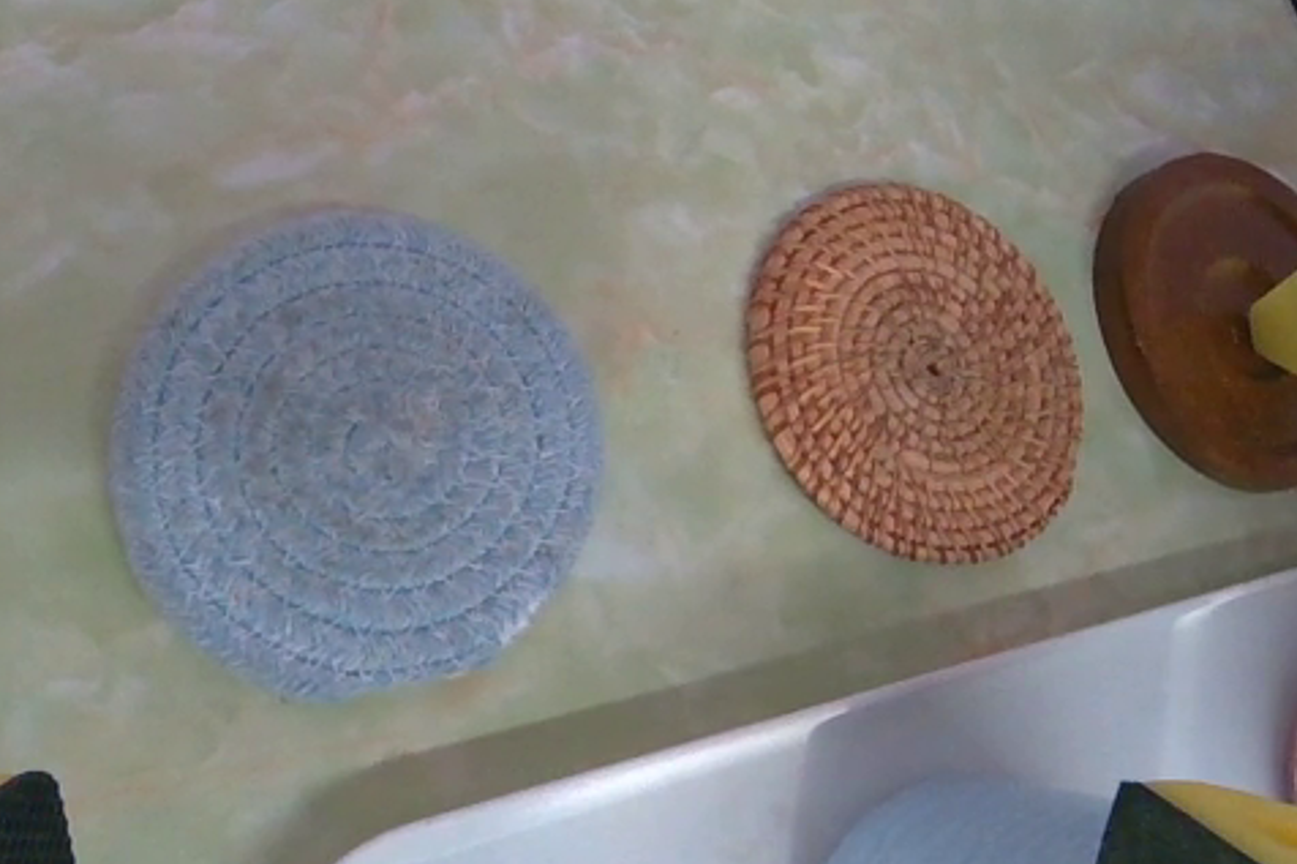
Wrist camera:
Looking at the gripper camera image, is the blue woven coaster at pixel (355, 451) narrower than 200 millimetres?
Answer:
Yes
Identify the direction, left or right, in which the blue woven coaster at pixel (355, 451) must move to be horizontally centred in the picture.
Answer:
Right
